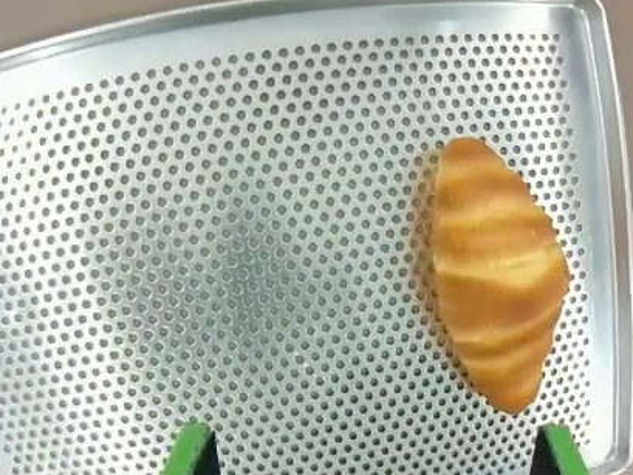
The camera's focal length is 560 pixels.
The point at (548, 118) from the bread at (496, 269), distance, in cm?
Approximately 10.6 cm.

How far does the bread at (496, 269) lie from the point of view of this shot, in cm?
Approximately 24.2 cm.

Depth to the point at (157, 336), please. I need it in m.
Approximately 0.271 m.

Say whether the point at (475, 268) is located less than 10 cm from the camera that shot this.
Nope.

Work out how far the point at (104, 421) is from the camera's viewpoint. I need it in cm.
Approximately 27.1 cm.

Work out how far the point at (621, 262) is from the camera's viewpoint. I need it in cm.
Approximately 29.8 cm.

